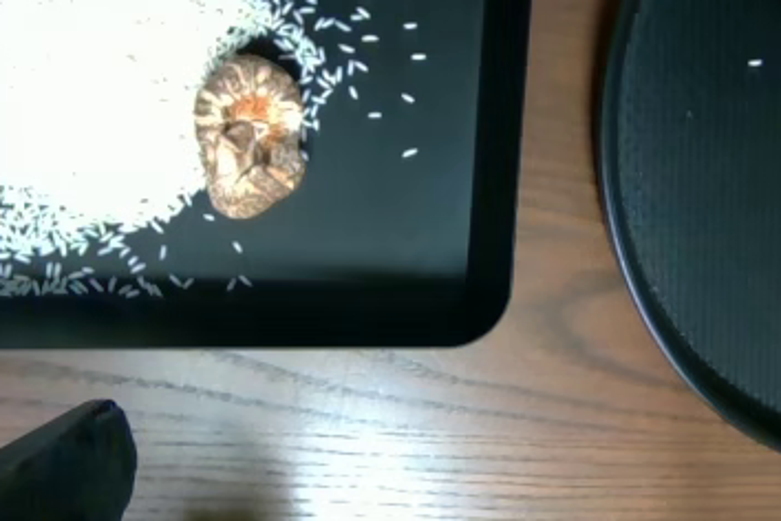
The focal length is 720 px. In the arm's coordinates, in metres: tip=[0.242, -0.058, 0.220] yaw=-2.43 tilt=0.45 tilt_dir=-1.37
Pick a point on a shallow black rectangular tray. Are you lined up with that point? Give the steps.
Shallow black rectangular tray: pixel (380, 254)
Spot straight below the gripper: (350, 221)
Offset right in the picture ≈ 0.013 m
Offset up in the picture ≈ -0.015 m
Picture right, in the arm's axes = (cos(yaw), sin(yaw)) = (cos(-2.43), sin(-2.43)) = (-0.757, -0.653)
Picture up, in the arm's axes = (-sin(yaw), cos(yaw)) = (0.653, -0.757)
Move = offset right × picture right + offset up × picture up = 0.013 × (-0.757, -0.653) + (-0.015) × (0.653, -0.757) = (-0.020, 0.003) m
Goal = tip + move = (0.242, -0.058) + (-0.020, 0.003) = (0.222, -0.055) m
Length of the move = √((-0.020)² + 0.003²) = 0.02022 m
Lined up (within 0.02 m)? 0.02022 ≥ 0.02, so no
